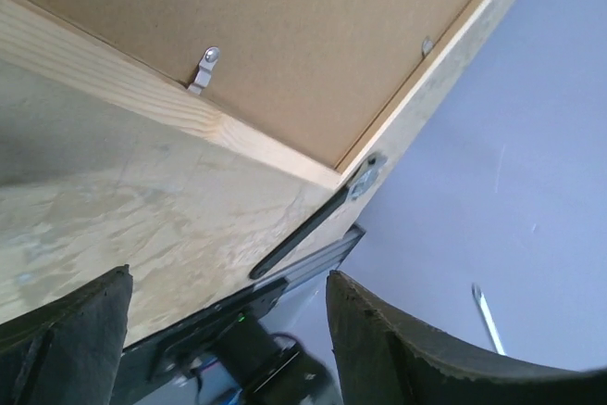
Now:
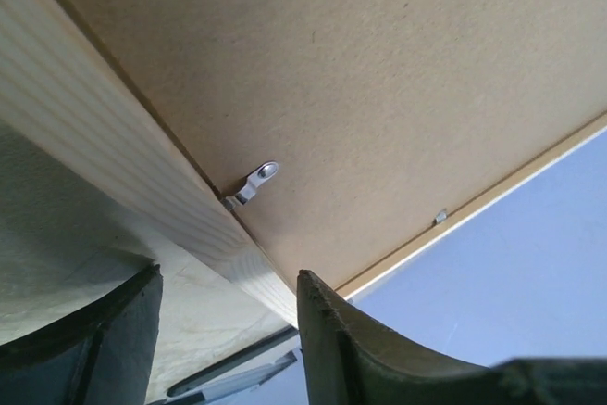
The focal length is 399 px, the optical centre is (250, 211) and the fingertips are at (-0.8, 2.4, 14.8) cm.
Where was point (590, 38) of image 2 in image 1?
out of view
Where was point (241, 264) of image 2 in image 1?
[233, 135]
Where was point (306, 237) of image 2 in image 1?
[285, 101]
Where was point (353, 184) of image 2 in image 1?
[297, 46]
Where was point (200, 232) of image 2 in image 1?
[177, 112]
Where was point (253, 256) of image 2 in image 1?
[239, 126]
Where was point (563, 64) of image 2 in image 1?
out of view
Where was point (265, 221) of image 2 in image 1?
[237, 96]
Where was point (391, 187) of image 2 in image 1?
[339, 35]
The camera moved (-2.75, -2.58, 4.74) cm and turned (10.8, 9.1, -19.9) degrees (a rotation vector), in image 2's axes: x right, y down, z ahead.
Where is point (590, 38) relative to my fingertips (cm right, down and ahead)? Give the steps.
In image 1: out of view, so can't triangulate
Estimated depth: about 15.8 cm
Right of the camera: about 13.7 cm
Down from the camera: about -6.9 cm
From the fingertips = (right, down, depth) - fingertips = (13.7, -6.9, 15.8) - (-0.8, 2.4, 14.8) = (14.5, -9.3, 1.0) cm
Would closing now pinch that exact spot? no
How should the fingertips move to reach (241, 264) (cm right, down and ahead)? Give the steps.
In image 1: (233, 135)
Lens distortion: small
Without the rotation = (233, 135) rotated by (-10.8, -9.1, 19.9) degrees = (185, 197)
Disparity in y = 197 - 264 = -67 px
Pixels from centre = 197 - 211 = -14 px
Depth = (focal length * move down - pixels from centre * move ahead) / disparity = (399 * (-2.58) - (-14) * 4.74) / (-67) = (-1029.42 - (-66.36)) / (-67) = -963.06 / (-67) = 14.4 cm
Right of the camera = (x - centre x) * depth / focal length = (241 - 250) * 14.4 / 399 = -0.3 cm
Down from the camera = (y - centre y) * depth / focal length = (264 - 211) * 14.4 / 399 = 1.9 cm
From the fingertips = (right, down, depth) - fingertips = (-0.3, 1.9, 14.4) - (-0.8, 2.4, 14.8) = (0.5, -0.5, -0.4) cm
Would closing now pinch that exact spot? yes
